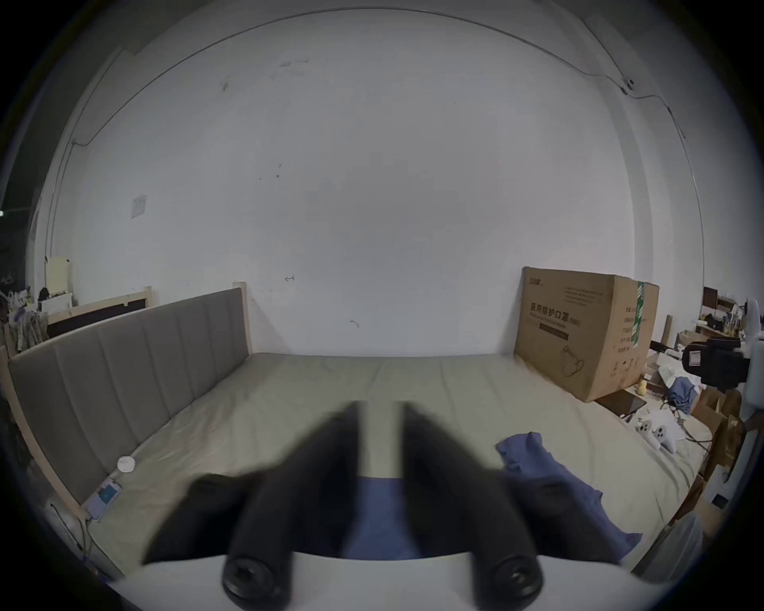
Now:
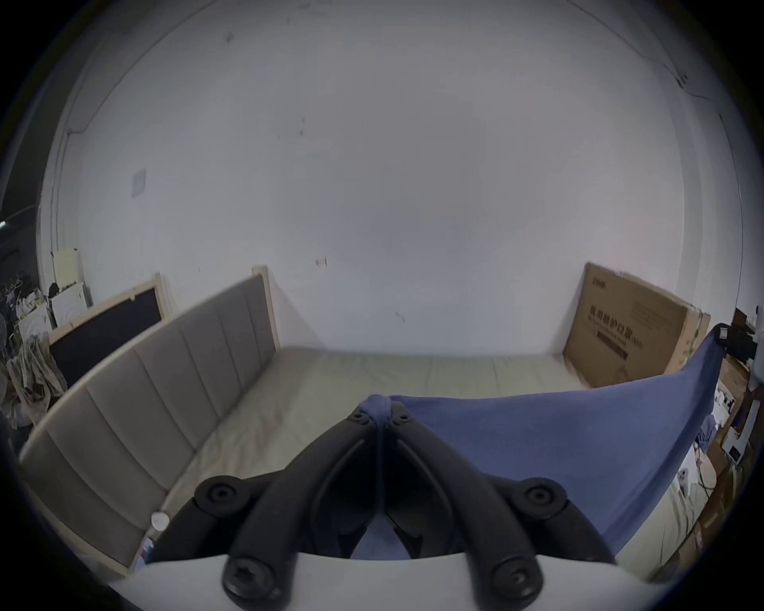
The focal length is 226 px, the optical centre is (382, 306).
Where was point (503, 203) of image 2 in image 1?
[432, 224]
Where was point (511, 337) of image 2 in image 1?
[454, 338]
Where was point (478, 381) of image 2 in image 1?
[421, 372]
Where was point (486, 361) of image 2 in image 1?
[432, 359]
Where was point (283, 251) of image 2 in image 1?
[259, 271]
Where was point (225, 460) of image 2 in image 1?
[194, 423]
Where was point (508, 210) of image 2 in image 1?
[436, 229]
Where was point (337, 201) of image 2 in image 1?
[302, 230]
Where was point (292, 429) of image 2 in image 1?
[255, 402]
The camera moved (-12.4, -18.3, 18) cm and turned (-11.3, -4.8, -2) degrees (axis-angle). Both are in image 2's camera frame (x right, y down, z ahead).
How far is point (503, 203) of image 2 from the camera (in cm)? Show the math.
Same point in image 1: (432, 224)
Lens distortion: too large to triangulate
Depth by eye ≈ 73.1 cm
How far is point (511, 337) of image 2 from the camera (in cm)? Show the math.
Same point in image 1: (454, 338)
Lens distortion: too large to triangulate
Depth by eye ≈ 93.1 cm
